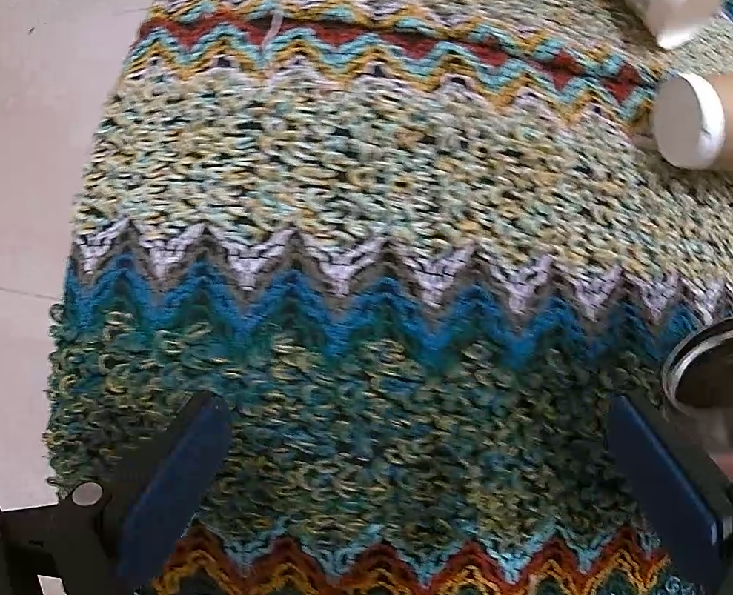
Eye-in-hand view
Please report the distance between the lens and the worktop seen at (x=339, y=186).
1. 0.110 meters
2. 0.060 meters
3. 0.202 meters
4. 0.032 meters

3.

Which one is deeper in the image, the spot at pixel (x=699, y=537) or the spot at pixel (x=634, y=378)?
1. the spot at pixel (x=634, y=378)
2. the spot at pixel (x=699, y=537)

1.

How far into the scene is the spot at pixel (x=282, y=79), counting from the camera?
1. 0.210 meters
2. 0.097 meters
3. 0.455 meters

1.

